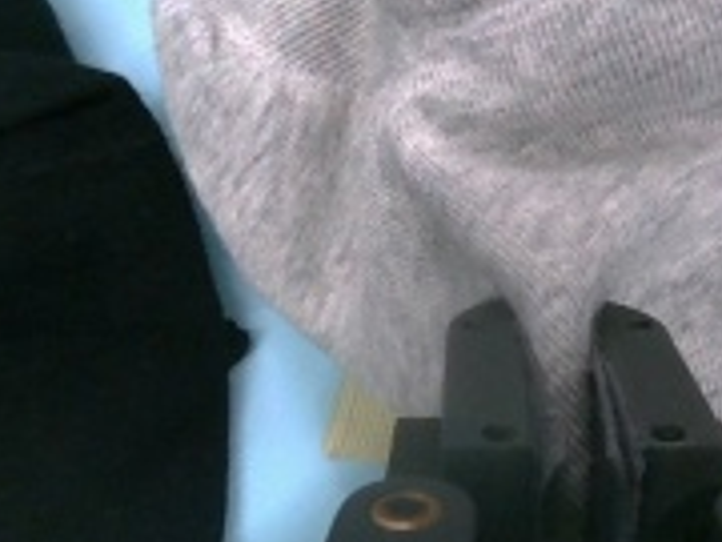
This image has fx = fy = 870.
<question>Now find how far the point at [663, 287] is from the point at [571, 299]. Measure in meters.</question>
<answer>Approx. 0.018m</answer>
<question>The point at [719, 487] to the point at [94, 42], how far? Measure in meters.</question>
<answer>Approx. 0.125m</answer>
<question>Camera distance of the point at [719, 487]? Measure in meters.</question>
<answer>Approx. 0.073m</answer>
